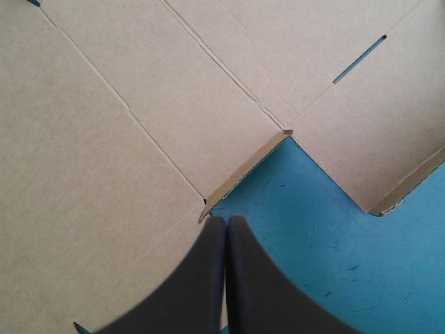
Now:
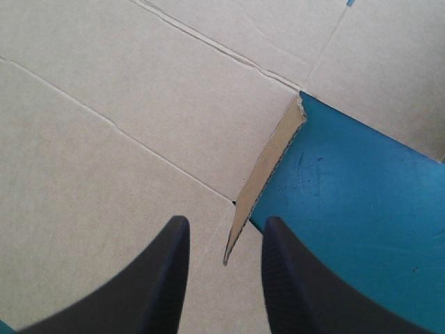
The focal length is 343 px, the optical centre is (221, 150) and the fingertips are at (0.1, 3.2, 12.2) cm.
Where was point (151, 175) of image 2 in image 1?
[143, 158]
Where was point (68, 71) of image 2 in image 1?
[107, 54]
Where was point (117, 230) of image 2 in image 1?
[91, 196]
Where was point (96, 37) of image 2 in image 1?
[142, 39]
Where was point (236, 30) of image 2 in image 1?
[251, 72]
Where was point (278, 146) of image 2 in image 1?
[255, 161]
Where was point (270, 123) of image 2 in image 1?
[254, 146]
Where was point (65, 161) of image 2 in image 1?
[70, 124]
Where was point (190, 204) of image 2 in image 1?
[167, 192]
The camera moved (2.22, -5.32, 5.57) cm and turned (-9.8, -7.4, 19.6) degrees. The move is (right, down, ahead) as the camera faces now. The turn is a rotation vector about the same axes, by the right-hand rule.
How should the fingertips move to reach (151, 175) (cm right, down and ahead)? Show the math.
Same point in image 1: (143, 158)
Lens distortion: small
Corrected for the turn = (143, 158) rotated by (9.8, 7.4, -19.6) degrees = (185, 118)
Disparity in y = 118 − 175 = -57 px
Pixels from centre = 118 − 150 = -32 px
Depth = (focal length × move down − pixels from centre × move ahead) / disparity = (343 × (-5.32) − (-32) × 5.57) / (-57) = (-1824.76 − (-178.24)) / (-57) = -1646.52 / (-57) = 28.9 cm
Right of the camera = (x − centre x) × depth / focal length = (151 − 221) × 28.9 / 343 = -5.9 cm
Down from the camera = (y − centre y) × depth / focal length = (175 − 150) × 28.9 / 343 = 2.1 cm
From the fingertips = (right, down, depth) − fingertips = (-5.9, 2.1, 28.9) − (0.1, 3.2, 12.2) = (-6.0, -1.1, 16.7) cm
Between the fingers? no
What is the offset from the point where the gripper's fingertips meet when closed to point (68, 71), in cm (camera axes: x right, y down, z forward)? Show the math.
Same point in image 1: (107, 54)
Lens distortion: small
Corrected for the turn = (107, 54) rotated by (9.8, 7.4, -19.6) degrees = (113, 32)
Disparity in x = 113 − 68 = 45 px
Pixels from centre = 113 − 221 = -108 px
Depth = (focal length × move right − pixels from centre × move ahead) / disparity = (343 × 2.22 − (-108) × 5.57) / 45 = (761.46 − (-601.56)) / 45 = 1363.02 / 45 = 30.3 cm
Right of the camera = (x − centre x) × depth / focal length = (68 − 221) × 30.3 / 343 = -13.5 cm
Down from the camera = (y − centre y) × depth / focal length = (71 − 150) × 30.3 / 343 = -7.0 cm
From the fingertips = (right, down, depth) − fingertips = (-13.5, -7.0, 30.3) − (0.1, 3.2, 12.2) = (-13.6, -10.2, 18.1) cm
Between the fingers? no
